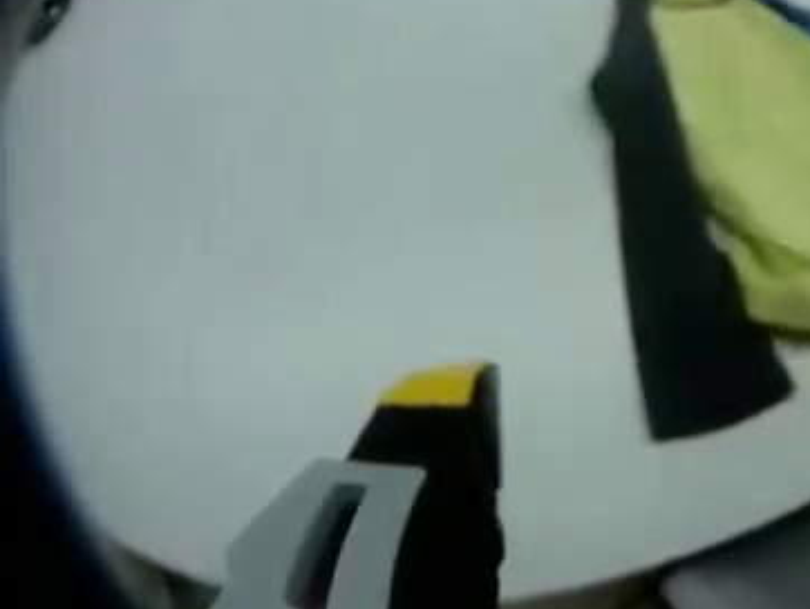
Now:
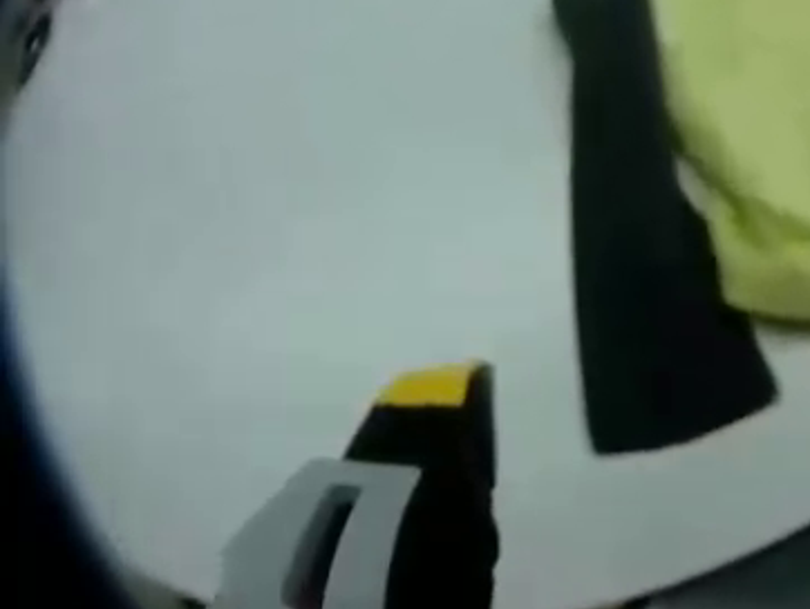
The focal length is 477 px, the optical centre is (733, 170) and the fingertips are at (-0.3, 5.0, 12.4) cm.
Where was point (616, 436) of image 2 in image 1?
[669, 425]
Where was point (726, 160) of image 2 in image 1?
[742, 211]
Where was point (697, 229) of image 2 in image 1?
[723, 264]
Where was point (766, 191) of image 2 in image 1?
[775, 233]
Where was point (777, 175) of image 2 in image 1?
[782, 222]
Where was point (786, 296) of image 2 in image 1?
[796, 313]
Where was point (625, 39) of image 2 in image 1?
[653, 118]
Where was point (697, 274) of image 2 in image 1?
[726, 297]
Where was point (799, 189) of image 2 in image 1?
[800, 232]
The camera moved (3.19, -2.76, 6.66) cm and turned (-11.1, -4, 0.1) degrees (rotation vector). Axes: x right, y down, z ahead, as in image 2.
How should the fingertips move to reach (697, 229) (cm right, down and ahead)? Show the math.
Match in image 1: (723, 264)
Lens distortion: small
Corrected for the turn = (723, 264) rotated by (11.1, 4, -0.1) degrees = (756, 170)
Shift in x = 756 - 697 = 59 px
Pixels from centre = 756 - 733 = 23 px
Depth = (focal length · move right - pixels from centre · move ahead) / shift = (477 · 3.19 - 23 · 6.66) / 59 = (1521.63 - 153.18) / 59 = 1368.45 / 59 = 23.2 cm
Right of the camera = (x - centre x) · depth / focal length = (697 - 733) · 23.2 / 477 = -1.8 cm
Down from the camera = (y - centre y) · depth / focal length = (229 - 170) · 23.2 / 477 = 2.9 cm
From the fingertips = (right, down, depth) - fingertips = (-1.8, 2.9, 23.2) - (-0.3, 5.0, 12.4) = (-1.5, -2.1, 10.8) cm
Is that point where the fingertips would close? no
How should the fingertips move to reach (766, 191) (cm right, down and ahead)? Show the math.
Match in image 1: (775, 233)
Lens distortion: small
Corrected for the turn = (775, 233) rotated by (11.1, 4, -0.1) degrees = (809, 140)
Shift in y = 140 - 191 = -51 px
Pixels from centre = 140 - 170 = -30 px
Depth = (focal length · move down - pixels from centre · move ahead) / shift = (477 · (-2.76) - (-30) · 6.66) / (-51) = (-1316.52 - (-199.8)) / (-51) = -1116.72 / (-51) = 21.9 cm
Right of the camera = (x - centre x) · depth / focal length = (766 - 733) · 21.9 / 477 = 1.5 cm
Down from the camera = (y - centre y) · depth / focal length = (191 - 170) · 21.9 / 477 = 1.0 cm
From the fingertips = (right, down, depth) - fingertips = (1.5, 1.0, 21.9) - (-0.3, 5.0, 12.4) = (1.8, -4.0, 9.5) cm
Is that point where the fingertips would close? no
